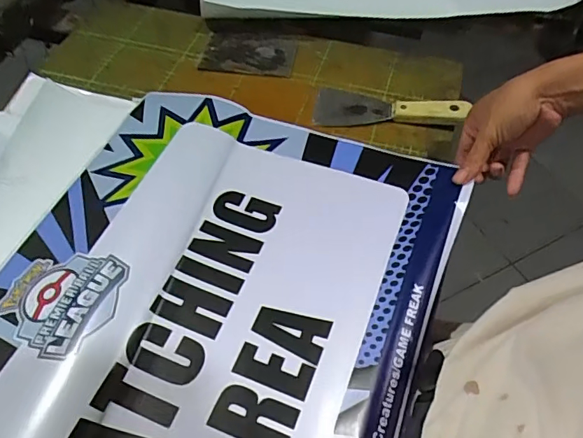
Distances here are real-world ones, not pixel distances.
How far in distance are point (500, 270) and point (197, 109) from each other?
1363 mm

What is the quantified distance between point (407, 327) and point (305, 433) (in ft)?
0.42

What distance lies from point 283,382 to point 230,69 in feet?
1.46

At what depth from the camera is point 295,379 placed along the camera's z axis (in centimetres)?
42.4

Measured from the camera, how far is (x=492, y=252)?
1.64 m

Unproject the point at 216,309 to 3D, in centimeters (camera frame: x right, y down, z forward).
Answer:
(-7.1, 8.6, 45.8)

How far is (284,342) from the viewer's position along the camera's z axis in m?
0.44

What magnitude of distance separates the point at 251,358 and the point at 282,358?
1.11 inches

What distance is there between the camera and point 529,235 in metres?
1.67

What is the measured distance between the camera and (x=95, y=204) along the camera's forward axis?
0.52 meters

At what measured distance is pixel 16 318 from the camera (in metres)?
0.44

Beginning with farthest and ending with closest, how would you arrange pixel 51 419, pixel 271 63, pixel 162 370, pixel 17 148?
pixel 271 63
pixel 17 148
pixel 162 370
pixel 51 419

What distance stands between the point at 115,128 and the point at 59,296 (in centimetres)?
23.1

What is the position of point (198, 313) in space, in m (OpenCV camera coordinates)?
(-0.088, 0.089, 0.454)

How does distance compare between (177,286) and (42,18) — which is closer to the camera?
(177,286)

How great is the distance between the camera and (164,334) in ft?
1.44

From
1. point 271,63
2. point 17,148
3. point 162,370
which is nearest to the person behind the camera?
point 162,370

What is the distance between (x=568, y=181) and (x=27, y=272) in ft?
5.70

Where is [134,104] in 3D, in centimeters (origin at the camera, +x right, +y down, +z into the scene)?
(-20.2, -14.7, 61.8)

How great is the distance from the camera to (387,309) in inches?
17.58

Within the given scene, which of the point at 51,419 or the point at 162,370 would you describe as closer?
the point at 51,419

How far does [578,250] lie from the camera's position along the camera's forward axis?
1779mm
